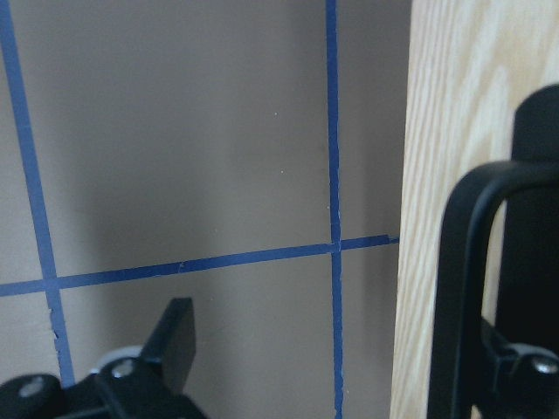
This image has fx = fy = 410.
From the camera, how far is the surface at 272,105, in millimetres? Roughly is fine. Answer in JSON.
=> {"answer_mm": 339}
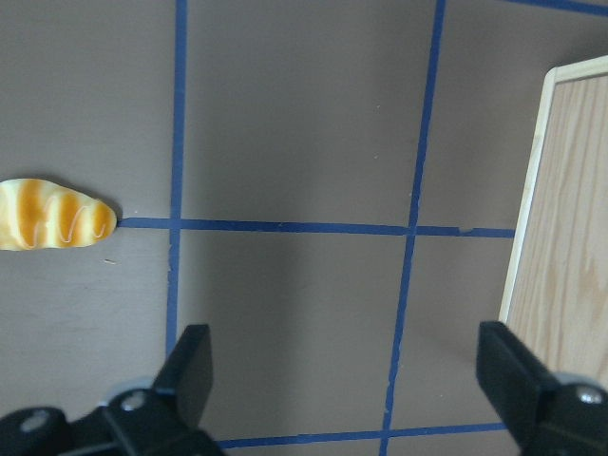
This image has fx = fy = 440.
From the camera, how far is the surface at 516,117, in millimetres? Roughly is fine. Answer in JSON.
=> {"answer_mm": 462}
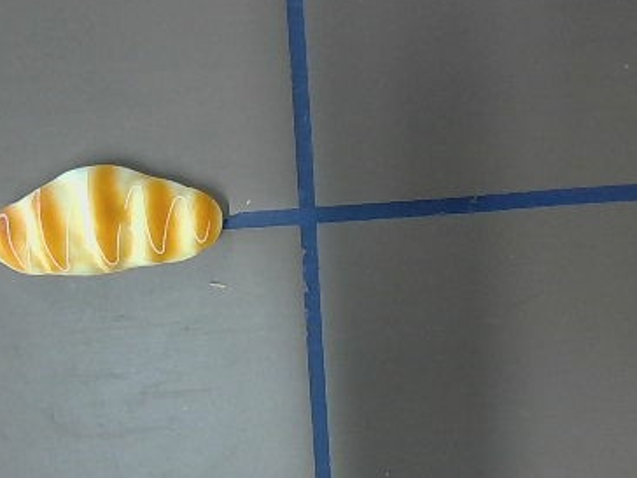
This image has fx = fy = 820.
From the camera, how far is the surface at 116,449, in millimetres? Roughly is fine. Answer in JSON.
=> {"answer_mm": 510}
